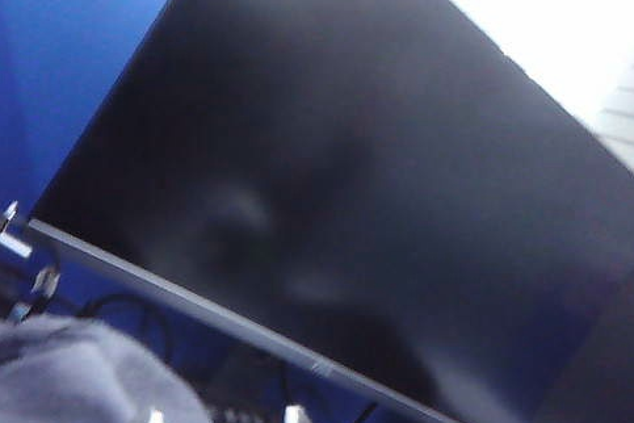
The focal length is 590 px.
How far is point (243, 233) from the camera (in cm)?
51.9
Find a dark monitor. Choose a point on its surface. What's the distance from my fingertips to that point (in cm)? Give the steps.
Where the fingertips would meet: at (223, 419), depth ≈ 9.5 cm
Dark monitor: at (318, 166), depth ≈ 52.8 cm
Ahead = object depth - fingertip depth = 52.8 - 9.5 = 43.3 cm
Right of the fingertips ≈ 4.2 cm
Down from the fingertips ≈ -5.1 cm
Distance = √(ahead² + right² + down²) = √(43.3² + 4.2² + (-5.1)²) = 43.8 cm
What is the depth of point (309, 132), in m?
0.52
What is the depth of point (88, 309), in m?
0.54
